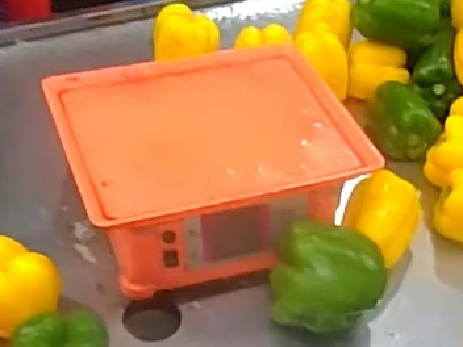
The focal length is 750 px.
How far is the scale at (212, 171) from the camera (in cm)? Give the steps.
Edges: (81, 204), (368, 136)
Physical size ≈ 31.9 cm
Size in the image = sqrt((368 - 81)^2 + (204 - 136)^2) = 295 px
Depth = focal length * physical size / size in the image = 750 * 31.9 / 295 = 81.1 cm
